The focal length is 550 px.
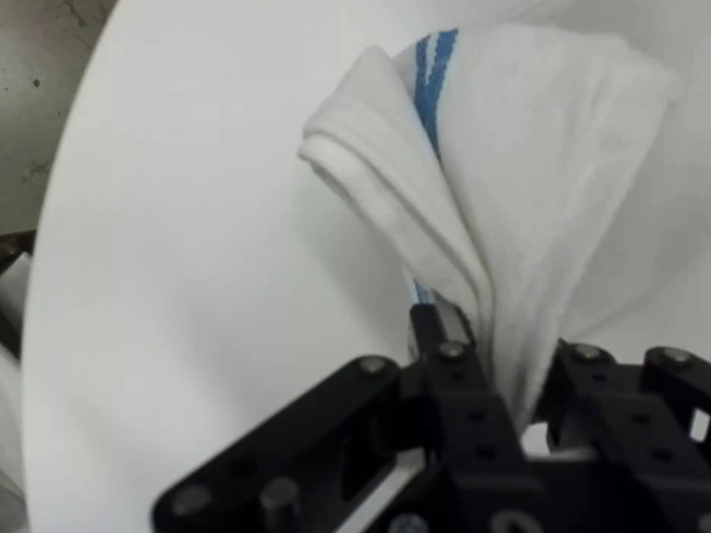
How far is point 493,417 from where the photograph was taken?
97 millimetres

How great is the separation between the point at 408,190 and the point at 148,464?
8.85 inches

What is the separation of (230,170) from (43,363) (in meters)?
0.15

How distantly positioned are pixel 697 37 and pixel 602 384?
0.706 feet

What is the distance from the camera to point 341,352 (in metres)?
0.28

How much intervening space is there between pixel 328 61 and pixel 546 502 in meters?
0.24

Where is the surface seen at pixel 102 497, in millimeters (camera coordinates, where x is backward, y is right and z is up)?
(-308, -140, -128)

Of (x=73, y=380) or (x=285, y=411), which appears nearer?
(x=285, y=411)

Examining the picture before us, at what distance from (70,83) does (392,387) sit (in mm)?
1159

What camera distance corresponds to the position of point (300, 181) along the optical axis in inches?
10.95

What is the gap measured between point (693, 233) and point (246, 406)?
0.785ft

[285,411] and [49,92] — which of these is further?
[49,92]

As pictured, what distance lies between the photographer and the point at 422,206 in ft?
0.58

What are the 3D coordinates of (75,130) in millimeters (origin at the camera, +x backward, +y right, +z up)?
(-287, -145, 71)

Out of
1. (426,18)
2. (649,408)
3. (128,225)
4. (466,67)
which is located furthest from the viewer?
(128,225)

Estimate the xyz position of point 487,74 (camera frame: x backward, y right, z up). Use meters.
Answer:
(-0.185, 0.044, 0.065)

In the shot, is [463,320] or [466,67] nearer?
[463,320]

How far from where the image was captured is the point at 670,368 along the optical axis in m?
0.12

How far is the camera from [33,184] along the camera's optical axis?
1091mm

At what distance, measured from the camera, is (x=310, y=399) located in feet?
0.36

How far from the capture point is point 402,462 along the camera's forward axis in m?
0.13

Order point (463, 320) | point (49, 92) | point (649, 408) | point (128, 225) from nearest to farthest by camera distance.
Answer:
point (649, 408) < point (463, 320) < point (128, 225) < point (49, 92)

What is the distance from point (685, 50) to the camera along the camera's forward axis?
0.25 m
